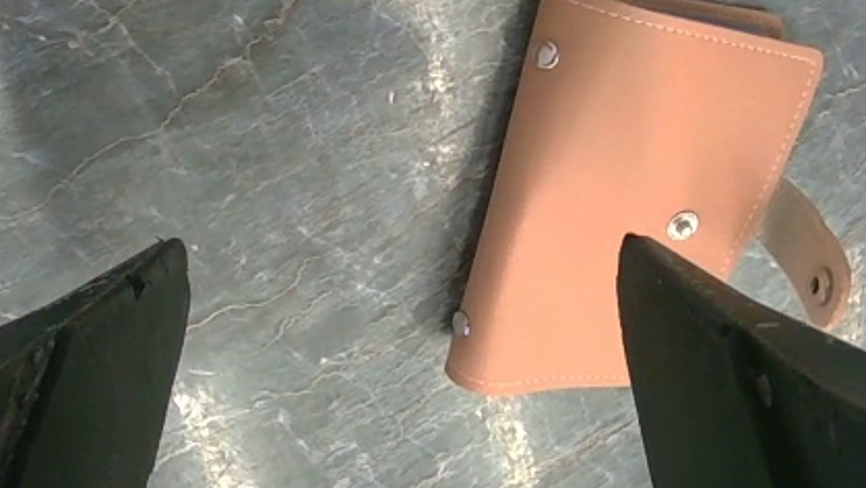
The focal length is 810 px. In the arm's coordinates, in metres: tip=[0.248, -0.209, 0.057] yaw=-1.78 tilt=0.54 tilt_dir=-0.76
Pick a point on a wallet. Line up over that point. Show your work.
Wallet: pixel (658, 102)
Where the gripper would land: (341, 160)
Offset right in the image: about 0.073 m
Offset up in the image: about 0.012 m
Image right, in the arm's axes = (cos(yaw), sin(yaw)) = (cos(-1.78), sin(-1.78)) = (-0.208, -0.978)
Image up, in the arm's axes = (-sin(yaw), cos(yaw)) = (0.978, -0.208)
Move = offset right * image right + offset up * image up = 0.073 * (-0.208, -0.978) + 0.012 * (0.978, -0.208) = (-0.003, -0.074) m
New position = tip + move = (0.248, -0.209) + (-0.003, -0.074) = (0.245, -0.283) m
Distance to move = sqrt((-0.003)^2 + (-0.074)^2) = 0.074 m
Lined up to begin with (within 0.02 m)? 0.074 >= 0.02, so no
